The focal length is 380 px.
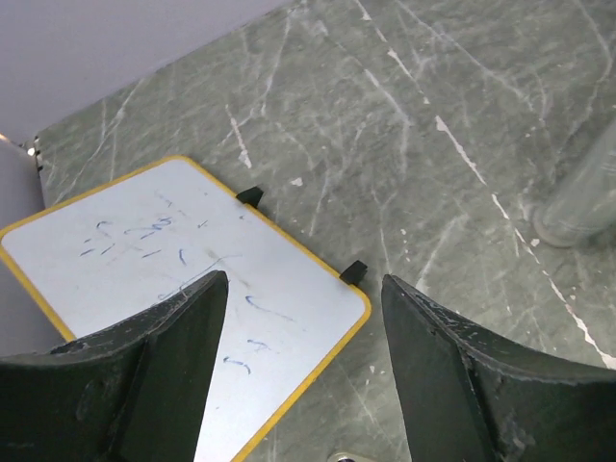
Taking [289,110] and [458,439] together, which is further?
[289,110]

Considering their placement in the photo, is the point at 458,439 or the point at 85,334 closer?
the point at 458,439

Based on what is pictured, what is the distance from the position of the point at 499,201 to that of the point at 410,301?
332 millimetres

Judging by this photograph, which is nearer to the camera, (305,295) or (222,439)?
(222,439)

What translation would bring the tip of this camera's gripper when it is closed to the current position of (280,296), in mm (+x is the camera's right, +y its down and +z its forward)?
(-26, 39, 198)

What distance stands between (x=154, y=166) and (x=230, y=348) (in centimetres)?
24.4

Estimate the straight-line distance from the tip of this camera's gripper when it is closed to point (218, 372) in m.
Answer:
0.182

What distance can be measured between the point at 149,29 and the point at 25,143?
26.9cm

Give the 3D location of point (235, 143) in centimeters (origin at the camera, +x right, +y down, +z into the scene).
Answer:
(-9.2, -11.5, 48.1)

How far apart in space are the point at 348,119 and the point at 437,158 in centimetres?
11.6

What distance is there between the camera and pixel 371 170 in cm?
43.3

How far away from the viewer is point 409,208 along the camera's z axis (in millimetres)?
411

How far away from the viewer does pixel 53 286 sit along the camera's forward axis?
316mm

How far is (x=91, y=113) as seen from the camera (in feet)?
1.804

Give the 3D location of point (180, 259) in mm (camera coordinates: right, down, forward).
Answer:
(-120, 24, 355)

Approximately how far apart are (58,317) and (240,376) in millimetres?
155

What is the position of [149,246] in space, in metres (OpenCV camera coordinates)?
(-0.151, 0.013, 0.359)

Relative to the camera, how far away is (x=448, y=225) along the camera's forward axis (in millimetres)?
397

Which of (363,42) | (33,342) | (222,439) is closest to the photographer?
(222,439)

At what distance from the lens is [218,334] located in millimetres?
143

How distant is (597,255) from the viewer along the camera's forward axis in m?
0.359

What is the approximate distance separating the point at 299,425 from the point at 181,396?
0.987 feet

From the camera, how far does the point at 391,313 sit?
0.138 meters

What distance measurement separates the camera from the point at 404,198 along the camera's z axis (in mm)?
415

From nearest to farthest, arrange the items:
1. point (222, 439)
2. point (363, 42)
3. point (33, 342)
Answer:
point (222, 439) → point (33, 342) → point (363, 42)

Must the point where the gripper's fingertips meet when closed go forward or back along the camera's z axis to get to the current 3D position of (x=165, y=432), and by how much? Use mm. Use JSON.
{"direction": "back", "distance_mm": 57}

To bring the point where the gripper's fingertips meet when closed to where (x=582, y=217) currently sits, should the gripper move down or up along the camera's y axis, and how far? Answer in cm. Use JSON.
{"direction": "up", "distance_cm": 3.2}
